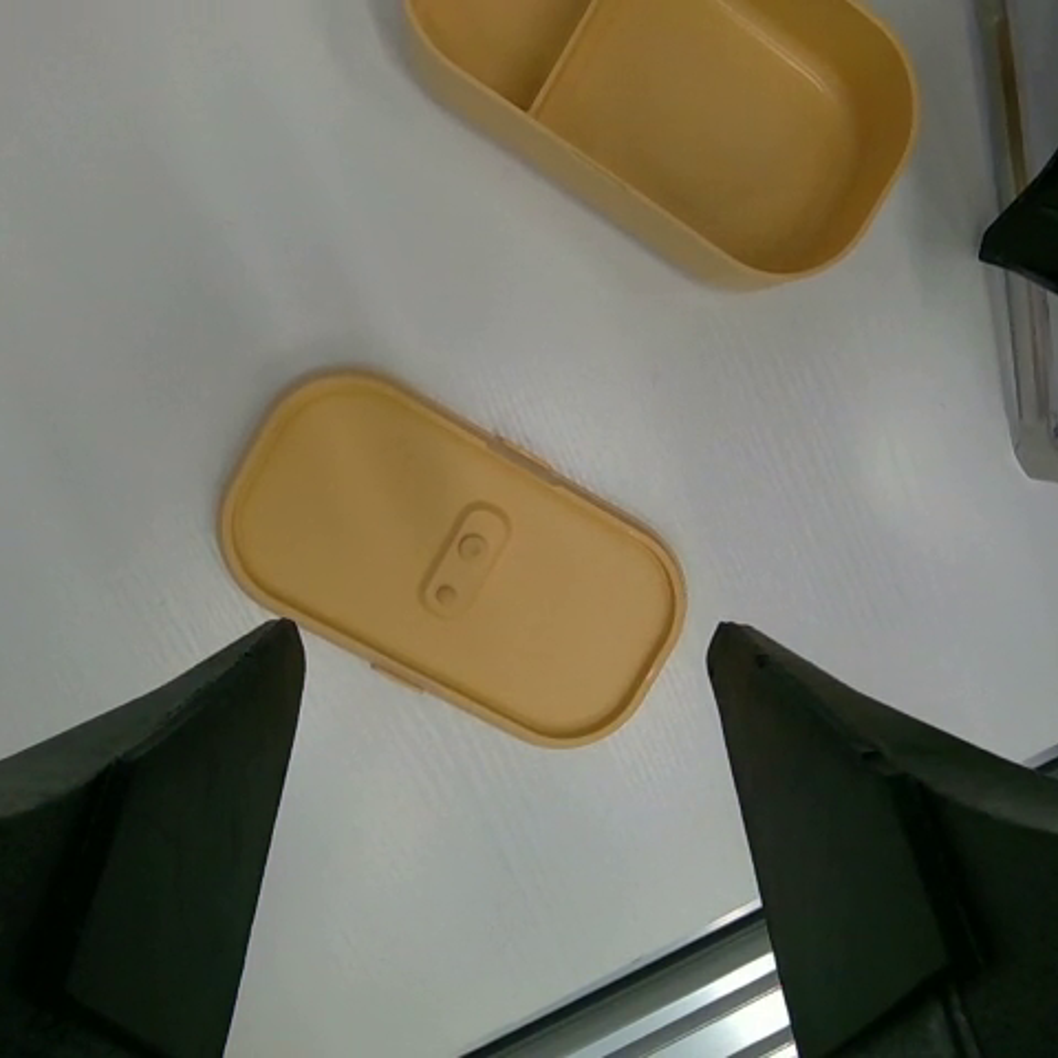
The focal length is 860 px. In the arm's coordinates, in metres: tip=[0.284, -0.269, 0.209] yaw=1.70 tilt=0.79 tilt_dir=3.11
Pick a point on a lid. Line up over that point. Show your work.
Lid: at (384, 523)
Spot straight below the gripper: (440, 541)
Gap right in the picture ≈ -0.021 m
Gap up in the picture ≈ 0.007 m
Picture right, in the arm's axes = (cos(yaw), sin(yaw)) = (cos(1.70), sin(1.70)) = (-0.129, 0.992)
Picture up, in the arm's axes = (-sin(yaw), cos(yaw)) = (-0.992, -0.129)
Move = gap right · picture right + gap up · picture up = -0.021 · (-0.129, 0.992) + 0.007 · (-0.992, -0.129) = (-0.004, -0.022) m
Goal = tip + move = (0.284, -0.269) + (-0.004, -0.022) = (0.280, -0.291) m
Distance to move = √((-0.004)² + (-0.022)²) = 0.022 m
Already lined up (within 0.02 m)? 0.022 ≥ 0.02, so no
